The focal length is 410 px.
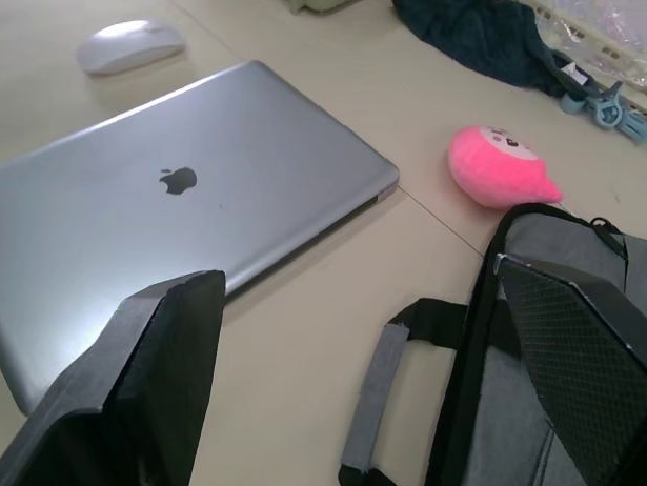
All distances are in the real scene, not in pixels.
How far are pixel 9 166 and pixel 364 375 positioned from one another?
0.34 m

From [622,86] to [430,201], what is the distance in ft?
0.91

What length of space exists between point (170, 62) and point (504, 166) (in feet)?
1.22

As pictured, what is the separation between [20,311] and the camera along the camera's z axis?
0.902 feet

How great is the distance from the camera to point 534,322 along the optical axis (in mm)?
88

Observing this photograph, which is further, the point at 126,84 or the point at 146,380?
the point at 126,84

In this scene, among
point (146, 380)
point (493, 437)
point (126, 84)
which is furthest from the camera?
point (126, 84)

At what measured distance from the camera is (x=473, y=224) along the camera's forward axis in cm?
37.1

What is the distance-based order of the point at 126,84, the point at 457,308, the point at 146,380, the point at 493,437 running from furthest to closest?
the point at 126,84
the point at 457,308
the point at 493,437
the point at 146,380

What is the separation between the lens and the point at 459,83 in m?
0.49

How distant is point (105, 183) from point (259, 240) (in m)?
0.15

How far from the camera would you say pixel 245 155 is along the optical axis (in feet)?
1.24

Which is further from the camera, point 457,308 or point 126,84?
point 126,84

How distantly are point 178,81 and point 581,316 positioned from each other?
46.5 centimetres

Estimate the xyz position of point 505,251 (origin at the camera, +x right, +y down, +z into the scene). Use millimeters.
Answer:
(143, 7, 327)

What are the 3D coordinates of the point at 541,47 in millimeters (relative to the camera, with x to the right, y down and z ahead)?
(243, -218, 459)

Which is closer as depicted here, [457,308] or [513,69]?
[457,308]

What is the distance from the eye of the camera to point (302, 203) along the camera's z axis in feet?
1.14

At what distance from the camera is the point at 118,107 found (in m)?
0.41

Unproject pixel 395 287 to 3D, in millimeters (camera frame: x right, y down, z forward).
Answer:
(56, 35, 329)

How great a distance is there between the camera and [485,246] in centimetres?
36.0

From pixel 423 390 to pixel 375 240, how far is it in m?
0.12

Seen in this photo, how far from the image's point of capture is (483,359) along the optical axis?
27.9 cm
